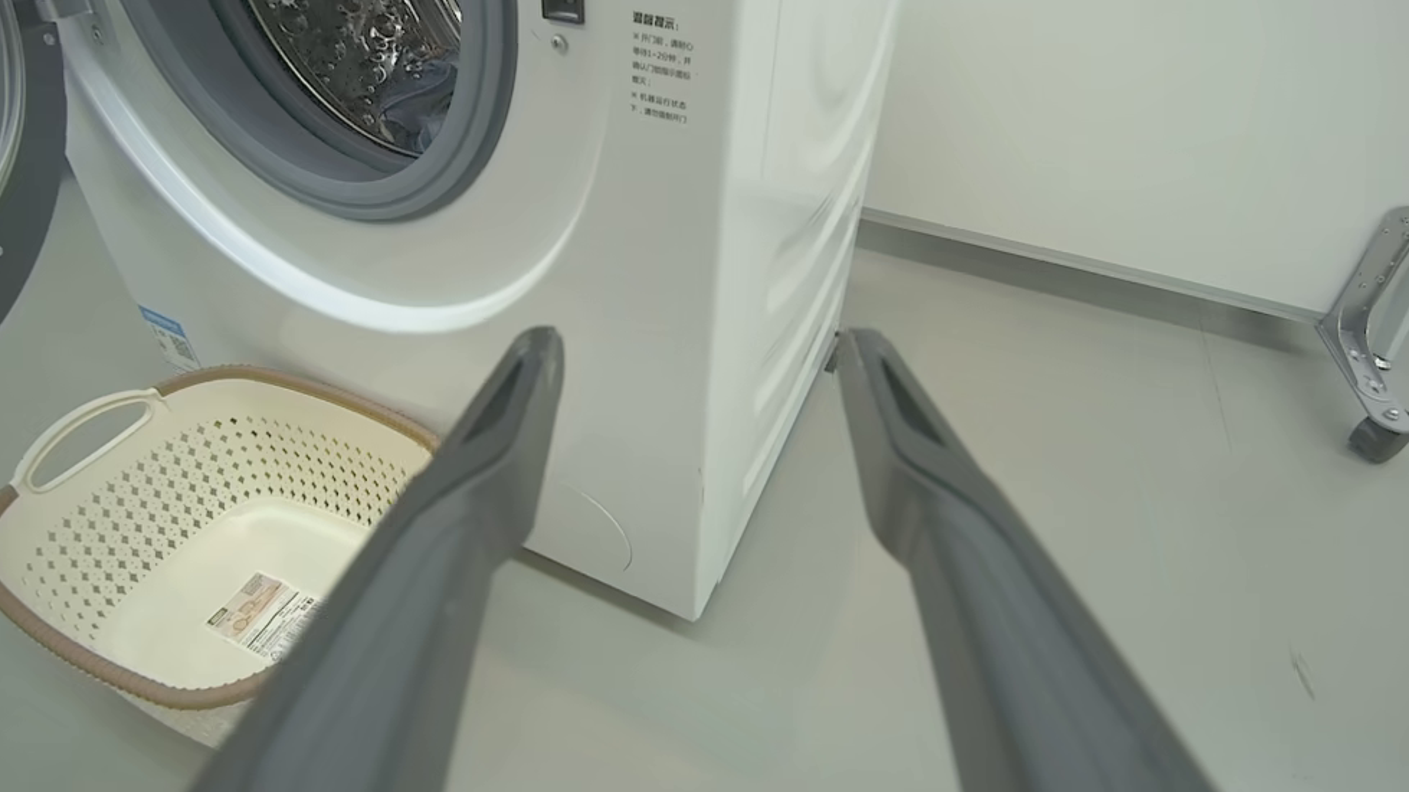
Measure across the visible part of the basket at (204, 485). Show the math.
Physical span ~ 25.7 cm
Opposite edges: (73, 664), (286, 376)
Apparent span = sqrt((286 - 73)**2 + (664 - 376)**2) = 358 px
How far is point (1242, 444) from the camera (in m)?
0.780
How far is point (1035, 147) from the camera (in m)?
0.881
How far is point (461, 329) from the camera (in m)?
0.470
